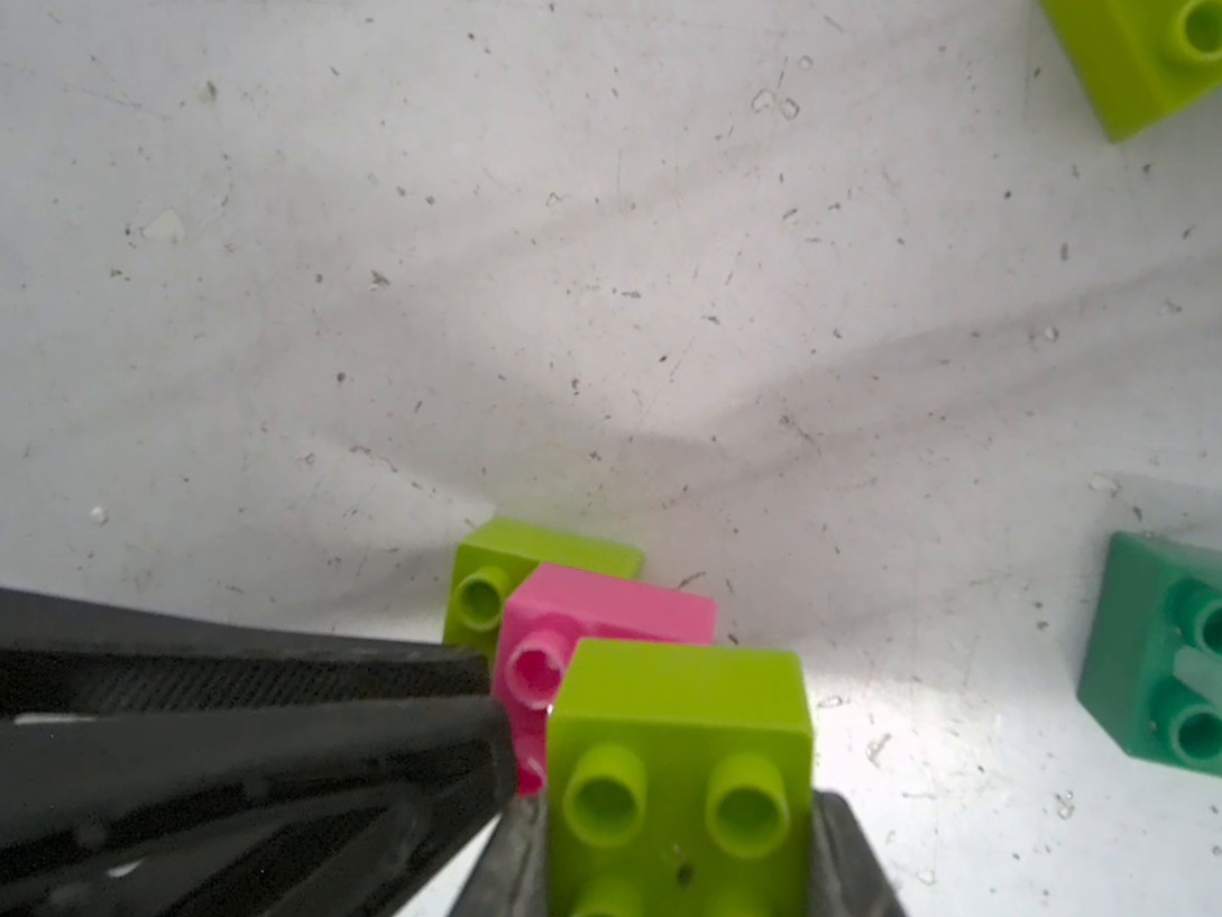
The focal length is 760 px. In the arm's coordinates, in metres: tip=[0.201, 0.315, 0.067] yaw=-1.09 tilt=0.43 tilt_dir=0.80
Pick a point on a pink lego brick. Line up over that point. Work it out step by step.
Pink lego brick: pixel (570, 605)
Going straight down, the gripper lands at: (690, 835)
Offset right in the image ≈ -0.022 m
Offset up in the image ≈ 0.021 m
Image right, in the arm's axes = (cos(yaw), sin(yaw)) = (cos(-1.09), sin(-1.09)) = (0.462, -0.887)
Image up, in the arm's axes = (-sin(yaw), cos(yaw)) = (0.887, 0.462)
Move = offset right × image right + offset up × image up = -0.022 × (0.462, -0.887) + 0.021 × (0.887, 0.462) = (0.008, 0.029) m
New position = tip + move = (0.201, 0.315) + (0.008, 0.029) = (0.209, 0.344) m
Length of the move = √(0.008² + 0.029²) = 0.030 m
Lined up to begin with (within 0.02 m)? 0.030 ≥ 0.02, so no
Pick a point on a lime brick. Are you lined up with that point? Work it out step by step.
Lime brick: pixel (682, 731)
Going straight down, the gripper lands at: (690, 835)
Offset right in the image ≈ 0.000 m
Offset up in the image ≈ 0.016 m
Image right, in the arm's axes = (cos(yaw), sin(yaw)) = (cos(-1.09), sin(-1.09)) = (0.462, -0.887)
Image up, in the arm's axes = (-sin(yaw), cos(yaw)) = (0.887, 0.462)
Move = offset right × image right + offset up × image up = 0.000 × (0.462, -0.887) + 0.016 × (0.887, 0.462) = (0.014, 0.007) m
New position = tip + move = (0.201, 0.315) + (0.014, 0.007) = (0.215, 0.322) m
Length of the move = √(0.014² + 0.007²) = 0.016 m
Lined up (within 0.02 m)? 0.016 < 0.02, so yes
